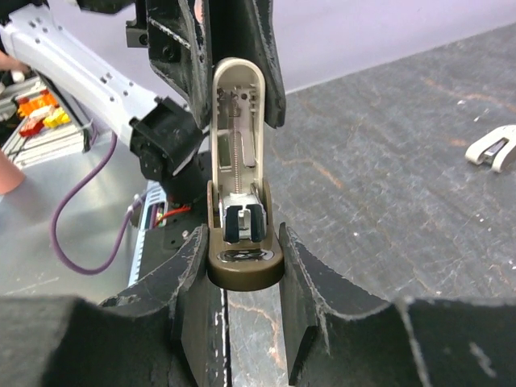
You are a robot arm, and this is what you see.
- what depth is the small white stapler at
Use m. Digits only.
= 0.407
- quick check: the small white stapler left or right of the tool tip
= right
